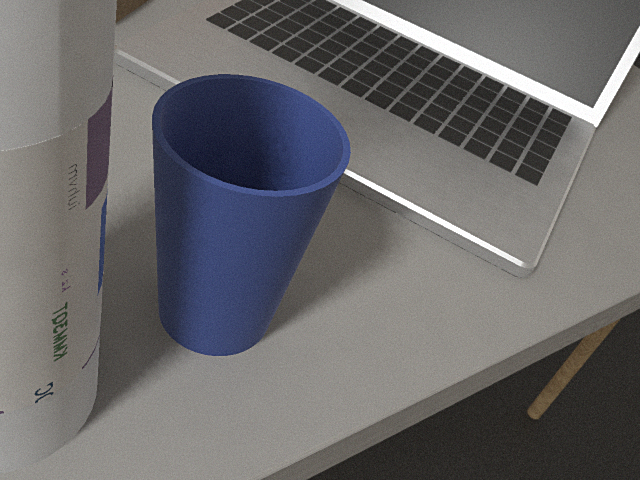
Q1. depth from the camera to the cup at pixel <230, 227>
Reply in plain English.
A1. Maybe 25.7cm.

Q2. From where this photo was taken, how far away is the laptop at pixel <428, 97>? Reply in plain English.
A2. Approximately 51.4cm.

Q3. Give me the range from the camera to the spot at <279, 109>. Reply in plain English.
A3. Somewhere near 30.2cm.

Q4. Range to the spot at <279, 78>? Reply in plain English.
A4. It's about 48.6cm away.

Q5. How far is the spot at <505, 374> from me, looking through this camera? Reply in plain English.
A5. I'd say 39.0cm.

